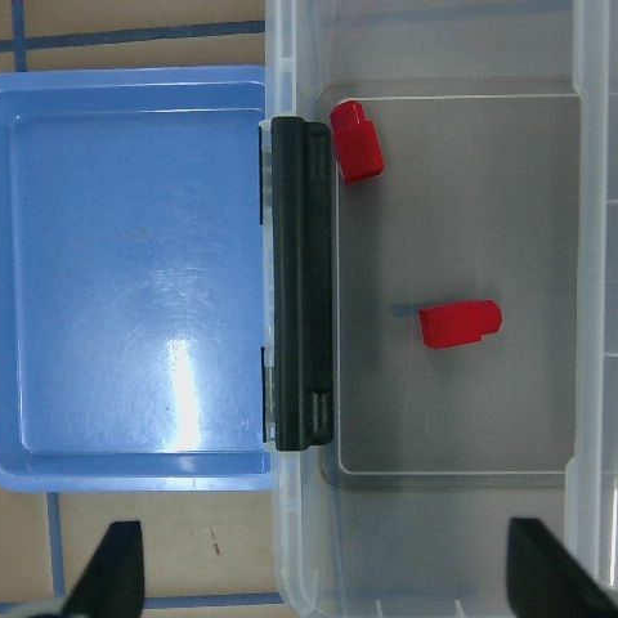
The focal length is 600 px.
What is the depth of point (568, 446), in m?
0.492
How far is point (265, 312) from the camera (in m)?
0.335
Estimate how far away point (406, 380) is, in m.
0.494
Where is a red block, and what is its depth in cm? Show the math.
Location: (461, 322)
Edges: (422, 330), (501, 316)
Apparent size = √((501 - 422)² + (330 - 316)²) = 80 px
Real size ≈ 6.1 cm
Distance from the camera = focal length × real size / apparent size = 600 × 6.1 / 80 = 45.8 cm
